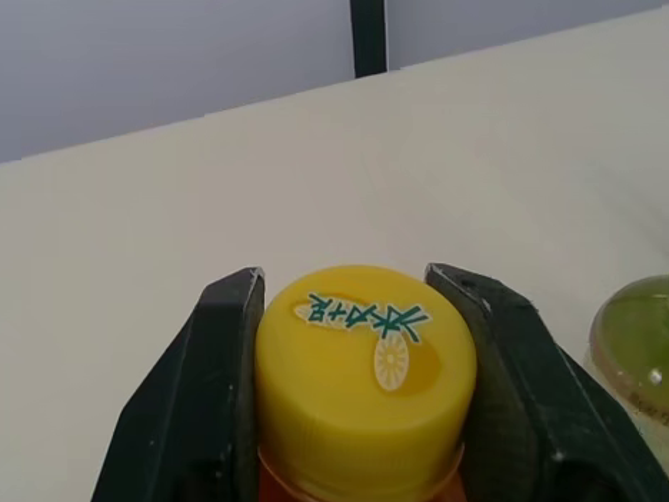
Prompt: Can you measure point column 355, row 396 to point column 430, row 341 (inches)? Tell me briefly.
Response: About 0.6 inches.

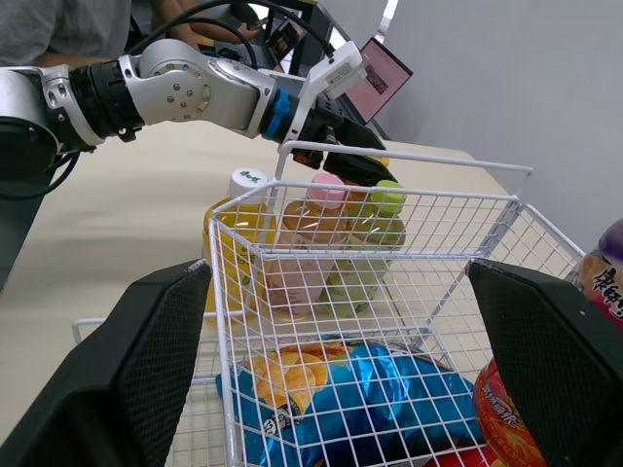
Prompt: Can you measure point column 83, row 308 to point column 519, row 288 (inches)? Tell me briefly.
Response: About 14.7 inches.

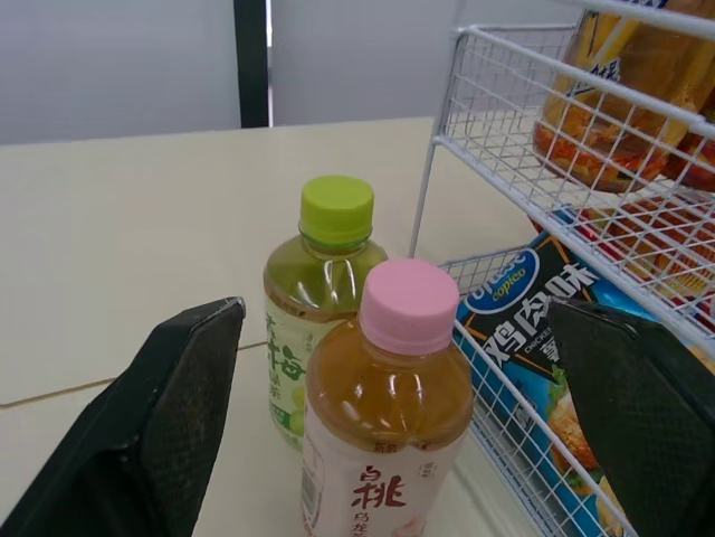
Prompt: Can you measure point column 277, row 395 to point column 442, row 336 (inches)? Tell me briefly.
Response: About 5.2 inches.

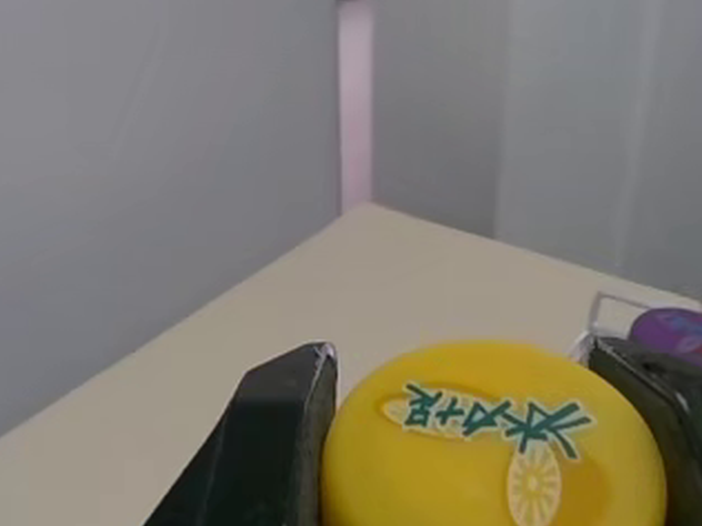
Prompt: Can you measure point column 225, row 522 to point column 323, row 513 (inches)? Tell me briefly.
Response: About 0.5 inches.

